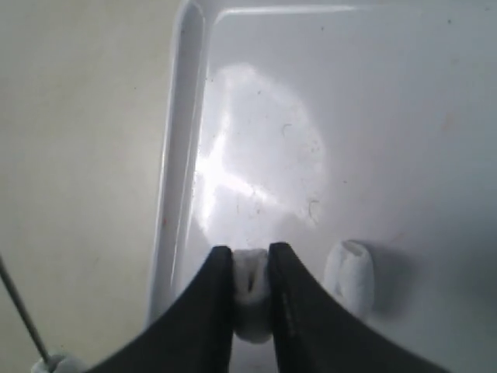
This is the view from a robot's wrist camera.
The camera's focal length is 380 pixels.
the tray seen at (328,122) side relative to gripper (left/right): right
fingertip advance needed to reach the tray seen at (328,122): 5.9 centimeters
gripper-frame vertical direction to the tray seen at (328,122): up
